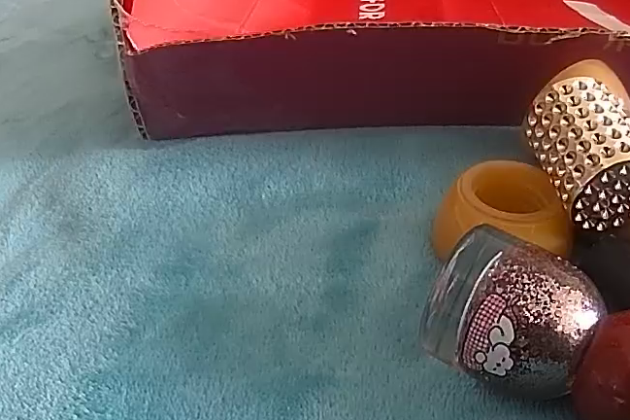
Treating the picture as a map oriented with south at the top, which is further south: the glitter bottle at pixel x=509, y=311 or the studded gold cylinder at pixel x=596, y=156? the studded gold cylinder
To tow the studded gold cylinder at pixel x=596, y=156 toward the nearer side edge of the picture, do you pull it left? no
